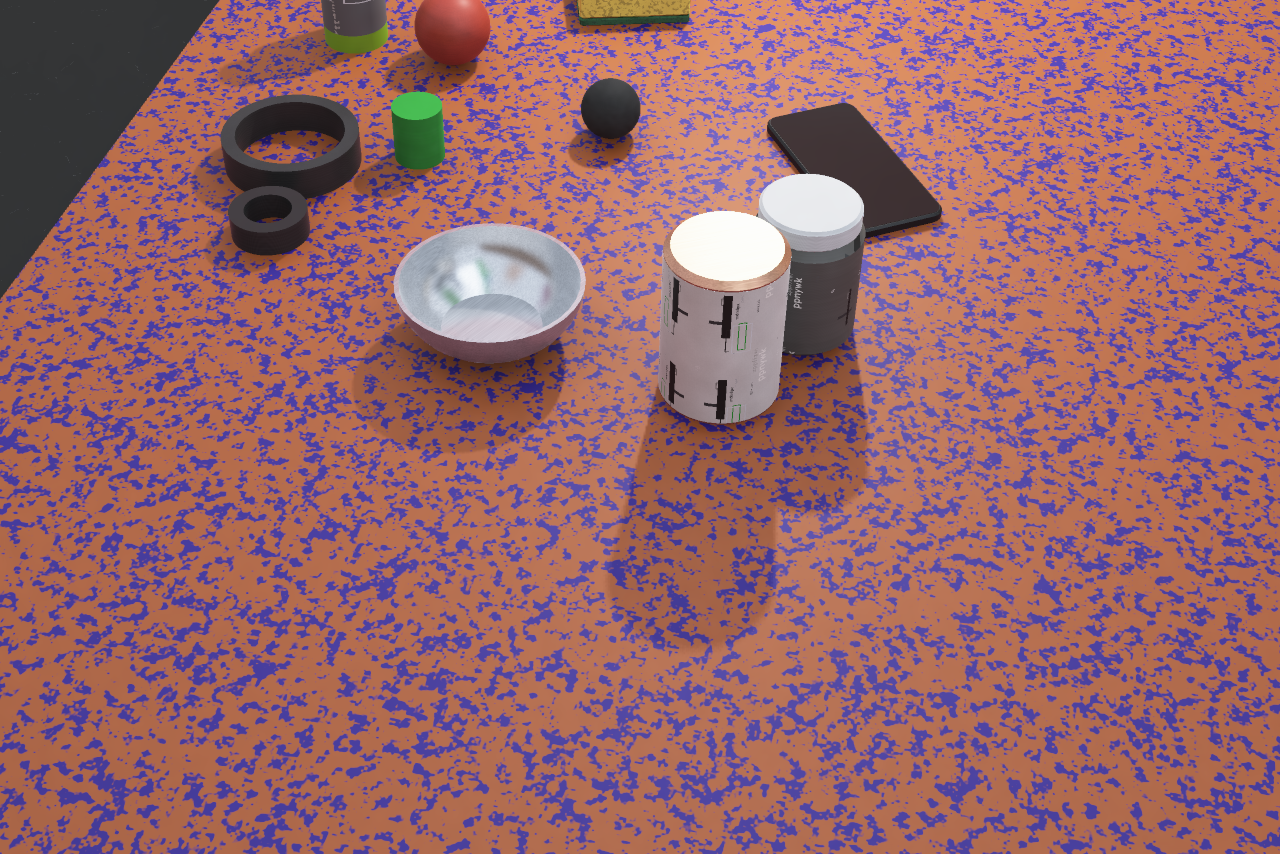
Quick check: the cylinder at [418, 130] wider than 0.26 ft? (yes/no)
No.
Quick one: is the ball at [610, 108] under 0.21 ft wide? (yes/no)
Yes.
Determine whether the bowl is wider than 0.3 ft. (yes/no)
Yes.
